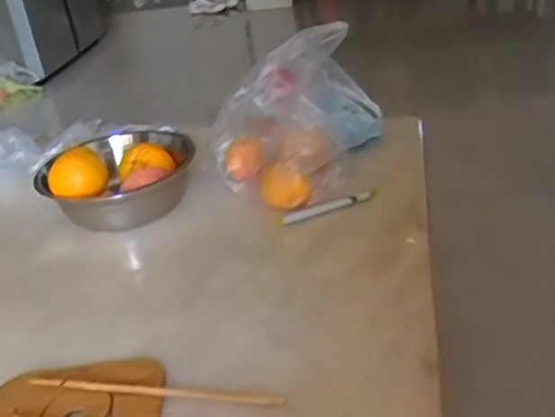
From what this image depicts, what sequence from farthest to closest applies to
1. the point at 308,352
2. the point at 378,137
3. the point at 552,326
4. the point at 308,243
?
the point at 552,326 > the point at 378,137 > the point at 308,243 > the point at 308,352

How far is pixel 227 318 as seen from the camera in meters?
0.684

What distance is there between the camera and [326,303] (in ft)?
2.302

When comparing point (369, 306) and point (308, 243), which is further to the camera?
point (308, 243)

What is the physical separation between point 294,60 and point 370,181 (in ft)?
0.719

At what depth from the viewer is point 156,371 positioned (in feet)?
2.038

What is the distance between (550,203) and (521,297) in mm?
384

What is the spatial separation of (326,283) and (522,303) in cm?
64.1

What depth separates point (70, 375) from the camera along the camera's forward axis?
0.614 metres

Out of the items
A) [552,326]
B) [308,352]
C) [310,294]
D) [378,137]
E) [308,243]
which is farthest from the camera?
[552,326]

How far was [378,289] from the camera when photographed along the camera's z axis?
708 mm

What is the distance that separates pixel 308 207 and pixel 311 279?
14.1 centimetres

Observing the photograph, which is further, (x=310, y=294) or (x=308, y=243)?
(x=308, y=243)

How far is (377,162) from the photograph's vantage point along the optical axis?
946 millimetres

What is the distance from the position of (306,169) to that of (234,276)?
0.195m

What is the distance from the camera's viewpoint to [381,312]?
66.8 cm

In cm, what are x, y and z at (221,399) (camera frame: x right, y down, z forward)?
(-4.9, 16.7, 58.2)

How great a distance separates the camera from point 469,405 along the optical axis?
40.96 inches

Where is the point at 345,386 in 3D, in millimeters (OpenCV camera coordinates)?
(59, 154, 576)

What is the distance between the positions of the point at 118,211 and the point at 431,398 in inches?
19.11

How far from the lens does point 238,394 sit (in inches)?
23.03

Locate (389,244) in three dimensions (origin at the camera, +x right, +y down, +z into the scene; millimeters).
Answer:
(131, 42, 770)
